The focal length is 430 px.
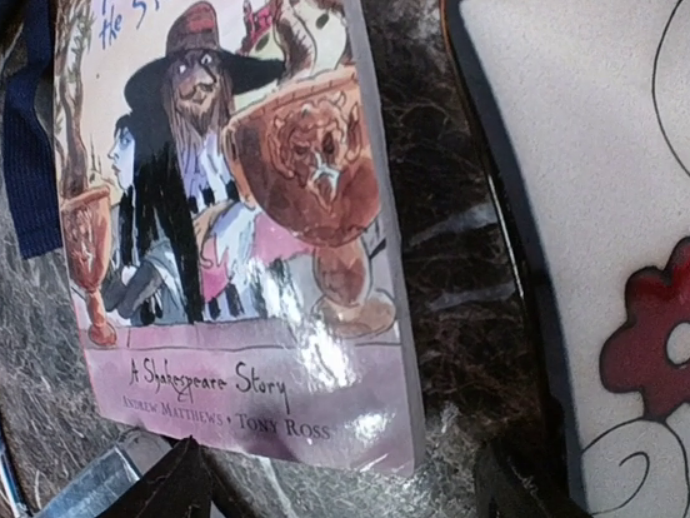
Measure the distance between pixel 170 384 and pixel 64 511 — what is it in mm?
109

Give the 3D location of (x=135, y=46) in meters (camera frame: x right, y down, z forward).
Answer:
(-0.067, -0.067, 0.114)

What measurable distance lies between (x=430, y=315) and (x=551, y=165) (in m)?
0.045

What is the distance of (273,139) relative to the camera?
91mm

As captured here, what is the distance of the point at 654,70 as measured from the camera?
0.215 ft

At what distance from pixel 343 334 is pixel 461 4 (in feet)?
0.232

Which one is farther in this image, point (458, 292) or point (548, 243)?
point (458, 292)

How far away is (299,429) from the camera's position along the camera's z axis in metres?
0.094

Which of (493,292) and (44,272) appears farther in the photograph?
(44,272)

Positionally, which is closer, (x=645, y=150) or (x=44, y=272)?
(x=645, y=150)

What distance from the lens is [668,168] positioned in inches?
2.68

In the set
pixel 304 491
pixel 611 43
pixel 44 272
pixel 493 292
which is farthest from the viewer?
pixel 44 272

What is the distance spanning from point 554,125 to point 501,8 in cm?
2.5

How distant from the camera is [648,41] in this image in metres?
0.064

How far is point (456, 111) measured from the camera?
9.3cm

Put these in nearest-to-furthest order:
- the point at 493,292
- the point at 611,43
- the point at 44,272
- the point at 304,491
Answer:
1. the point at 611,43
2. the point at 493,292
3. the point at 304,491
4. the point at 44,272

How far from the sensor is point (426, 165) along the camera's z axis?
3.81 inches

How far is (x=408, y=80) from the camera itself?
0.096m

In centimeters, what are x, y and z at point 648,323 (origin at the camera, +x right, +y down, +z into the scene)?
(6.1, 1.3, 7.1)

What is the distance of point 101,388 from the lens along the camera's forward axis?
13.8 cm

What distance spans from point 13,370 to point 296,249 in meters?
0.202

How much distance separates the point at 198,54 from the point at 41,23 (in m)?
0.128

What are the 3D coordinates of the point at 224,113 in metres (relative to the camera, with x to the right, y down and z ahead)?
(-0.030, -0.036, 0.098)
